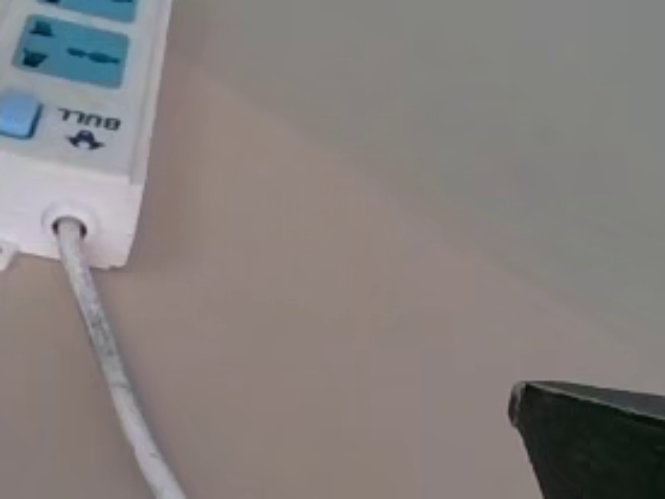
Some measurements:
- What depth does the camera see the power strip at 61,71 at?
- 0.295 metres.
- Please report the distance between the lens and the surface at 622,210.
- 0.443 metres.
- dist the power strip at 61,71 to the surface at 184,220?
- 0.067 metres.
- Find the distance between the surface at 579,355 and the camera.
- 0.356 metres.
- what depth is the surface at 59,379 at
- 0.257 metres.
